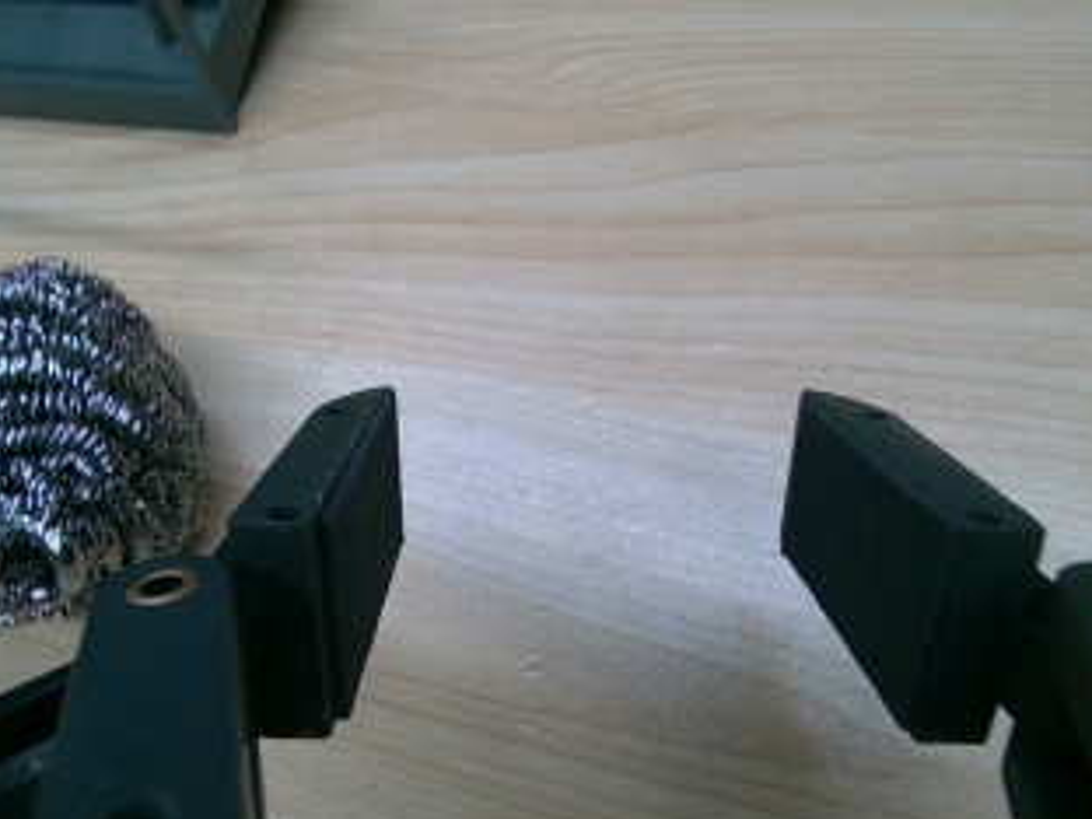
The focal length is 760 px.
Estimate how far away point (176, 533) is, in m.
0.13
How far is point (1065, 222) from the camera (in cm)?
15.5
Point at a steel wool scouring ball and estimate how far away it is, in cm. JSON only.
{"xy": [15, 414], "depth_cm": 10.8}
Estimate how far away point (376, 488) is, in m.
0.09
